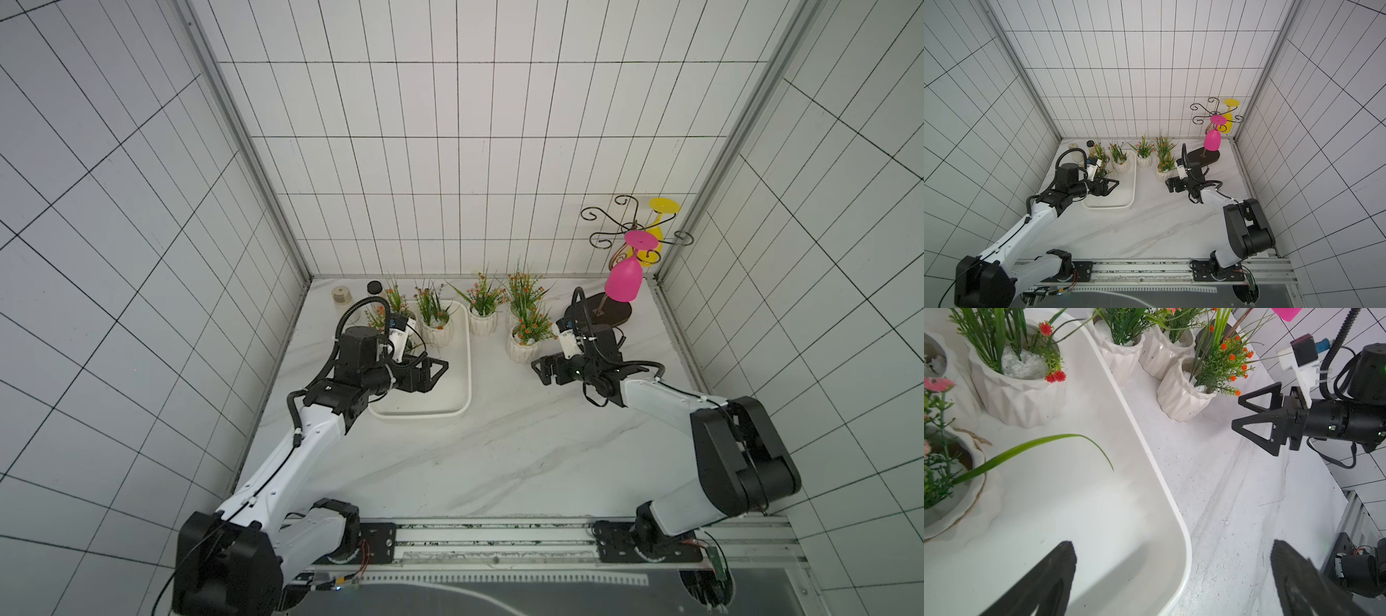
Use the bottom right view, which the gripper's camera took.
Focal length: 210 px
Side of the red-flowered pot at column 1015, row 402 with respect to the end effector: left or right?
left
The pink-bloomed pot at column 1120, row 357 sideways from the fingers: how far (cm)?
6.8 to the left
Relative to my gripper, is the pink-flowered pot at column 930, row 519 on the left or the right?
left
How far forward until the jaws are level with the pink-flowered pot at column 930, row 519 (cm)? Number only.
3.5
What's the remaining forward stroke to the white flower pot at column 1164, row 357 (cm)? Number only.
31.9
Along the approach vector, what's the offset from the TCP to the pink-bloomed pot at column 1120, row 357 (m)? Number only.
0.243
